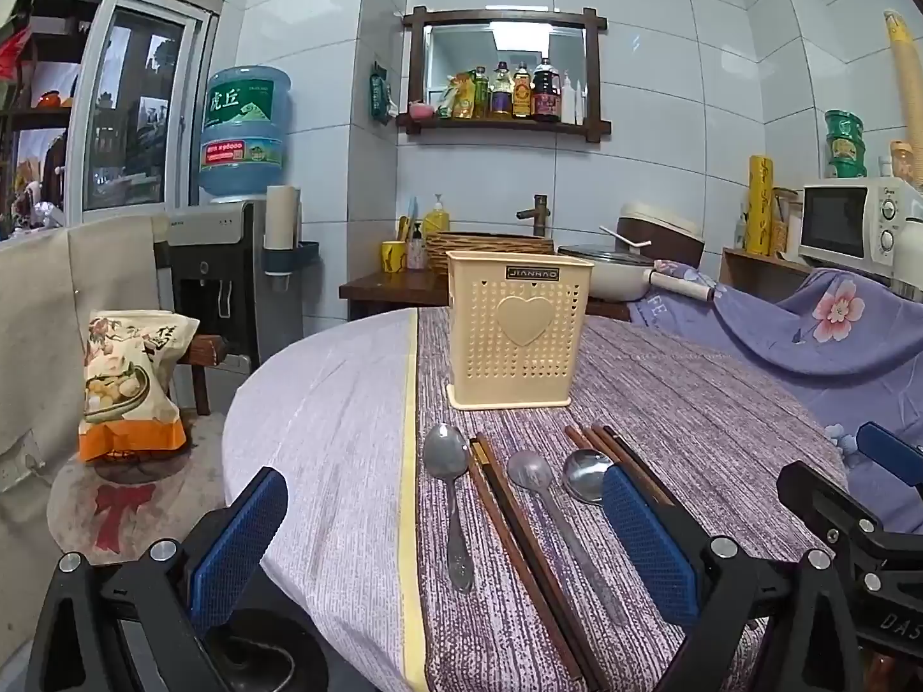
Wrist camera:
Grasp planning: width of the cream perforated utensil holder, in cm?
=> Just about 13.3 cm.
Next, the distance between the snack bag at (132, 356) and the metal spoon at (444, 451). Give it in cm.
=> About 48.7 cm, straight-line.
The cream perforated utensil holder or the snack bag at (132, 356): which one is farther away from the camera?
=> The snack bag is more distant.
Tell me the distance between the grey spoon at (585, 468) and the cream perforated utensil holder at (518, 307). Give it in cm.
=> About 16.6 cm apart.
